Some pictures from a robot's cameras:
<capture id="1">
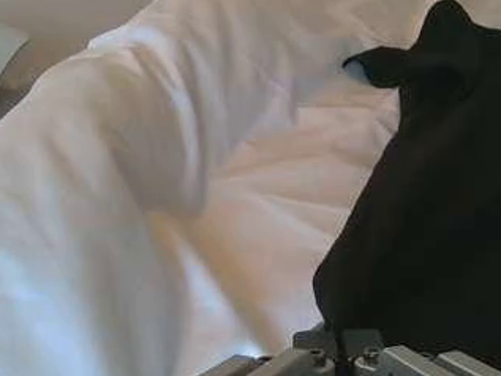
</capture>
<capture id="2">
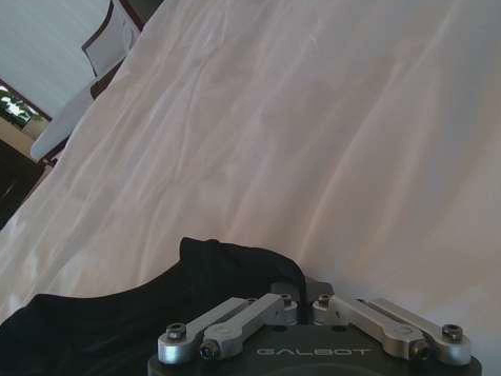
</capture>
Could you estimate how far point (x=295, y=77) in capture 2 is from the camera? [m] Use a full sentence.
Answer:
Point (x=295, y=77) in capture 2 appears at a camera distance of 0.377 m.
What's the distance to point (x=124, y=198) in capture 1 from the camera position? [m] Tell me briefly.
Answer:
The camera depth at point (x=124, y=198) in capture 1 is 0.318 m.
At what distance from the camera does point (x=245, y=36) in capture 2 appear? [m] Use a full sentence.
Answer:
Point (x=245, y=36) in capture 2 appears at a camera distance of 0.560 m.
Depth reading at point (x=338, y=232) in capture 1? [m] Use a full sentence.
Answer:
From where the picture was taken, point (x=338, y=232) in capture 1 is about 0.390 m away.
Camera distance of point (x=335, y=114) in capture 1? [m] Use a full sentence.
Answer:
From the lens, point (x=335, y=114) in capture 1 is about 0.509 m away.
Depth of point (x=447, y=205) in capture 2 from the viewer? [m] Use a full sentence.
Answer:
The range from the camera to point (x=447, y=205) in capture 2 is 0.195 m.
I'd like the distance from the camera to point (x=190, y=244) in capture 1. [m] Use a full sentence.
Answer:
Relative to the camera, point (x=190, y=244) in capture 1 sits at a depth of 0.352 m.
